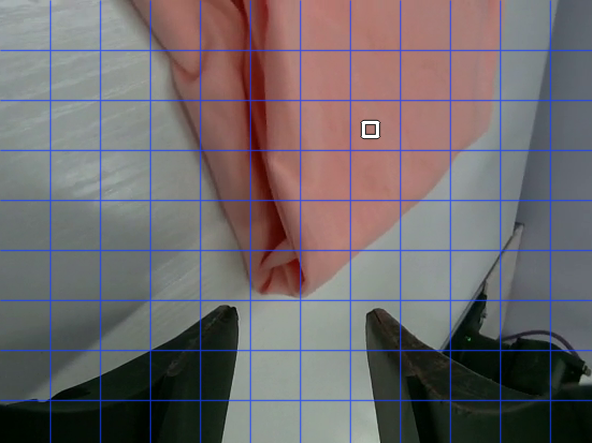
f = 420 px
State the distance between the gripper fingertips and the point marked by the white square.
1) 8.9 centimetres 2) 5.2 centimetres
1

